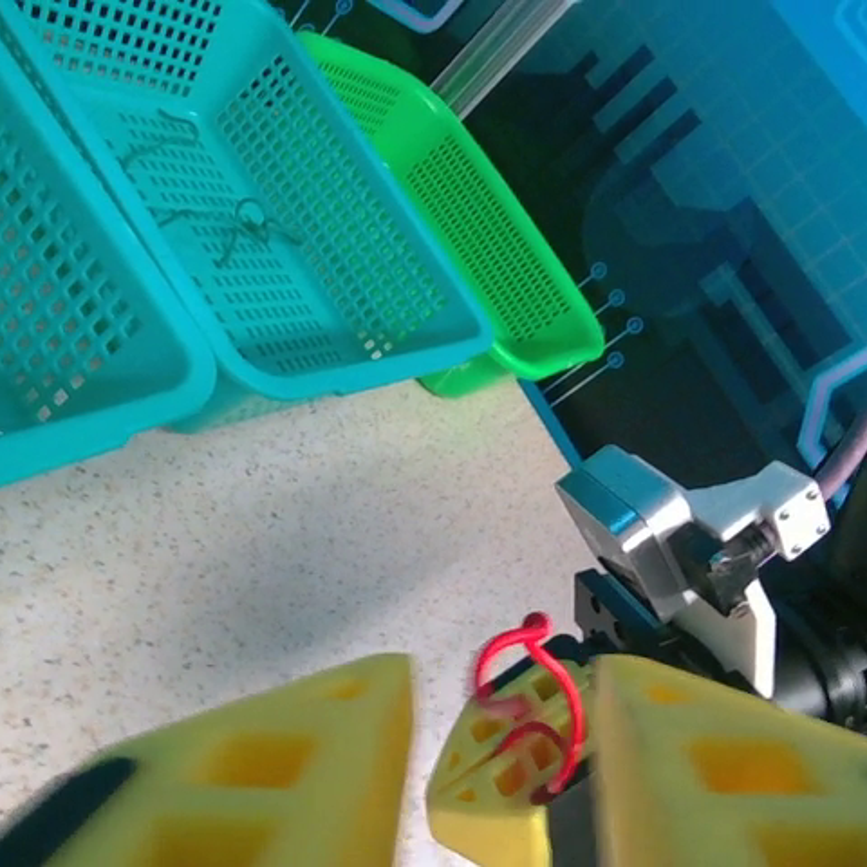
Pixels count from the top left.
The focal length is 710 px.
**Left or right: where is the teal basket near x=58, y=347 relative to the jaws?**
left

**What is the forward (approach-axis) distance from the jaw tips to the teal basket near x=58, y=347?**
24.0 cm

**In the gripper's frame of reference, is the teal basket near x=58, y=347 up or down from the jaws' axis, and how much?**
4.1 cm down

